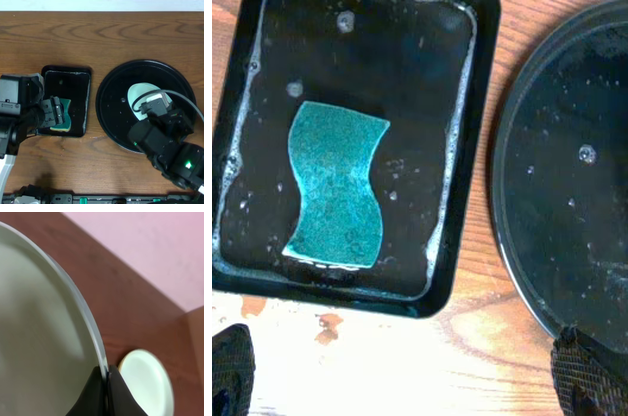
How far is it from the small rectangular black tray at (235, 174) over to the green sponge at (337, 184)? A rough figure will do. Tell me briefly. The distance is about 0.08 m.
Camera-to-surface at (548, 125) range? A rough figure will do. Tell me briefly. 0.36 m.
How far from the camera would you say the green sponge at (337, 184) is? A rough figure will do. Tell me briefly. It's roughly 0.30 m from the lens.
camera to the small rectangular black tray at (235, 174) distance pls
A rough figure will do. Tell me briefly. I'd say 0.28 m.
